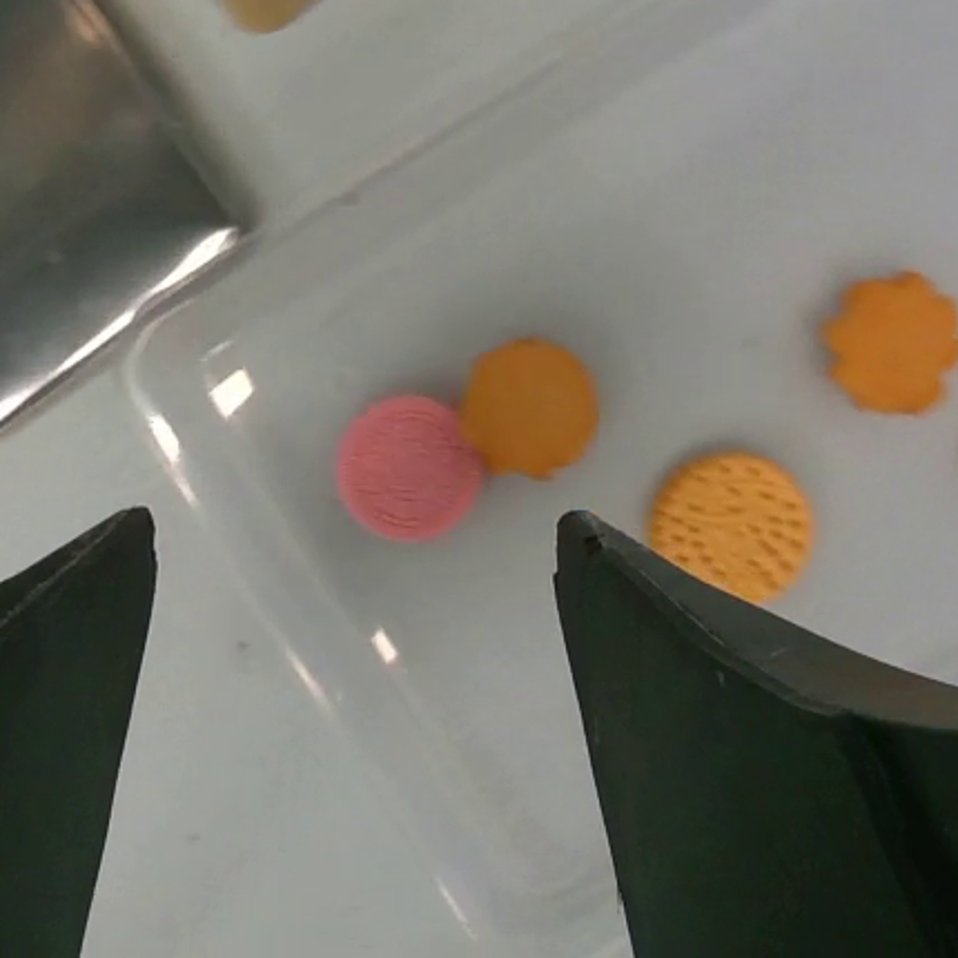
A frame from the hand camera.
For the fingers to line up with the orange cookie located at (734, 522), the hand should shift 11 cm to the right.
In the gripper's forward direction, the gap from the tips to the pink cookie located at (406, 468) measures 8 cm.
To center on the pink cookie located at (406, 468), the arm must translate right.
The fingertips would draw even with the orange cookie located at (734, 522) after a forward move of 6 cm.
